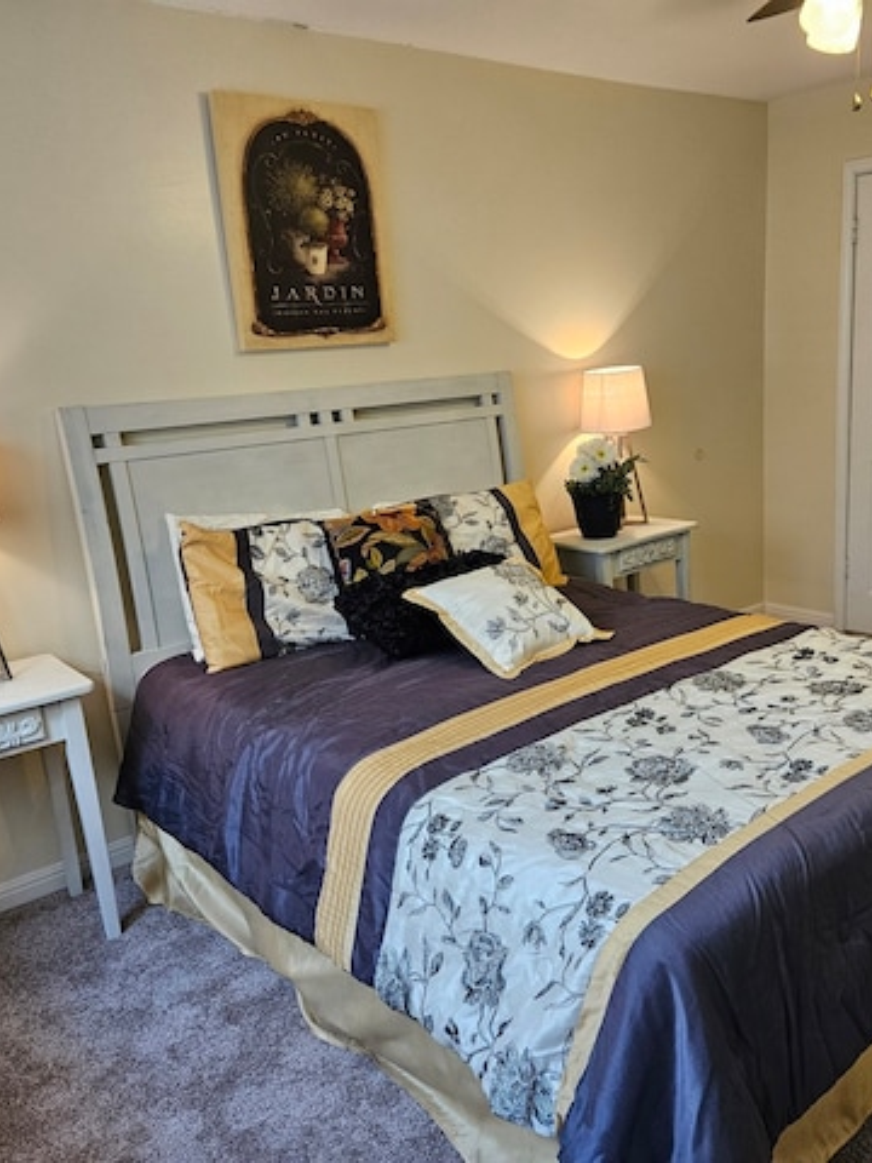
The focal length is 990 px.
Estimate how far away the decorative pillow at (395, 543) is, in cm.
284.6
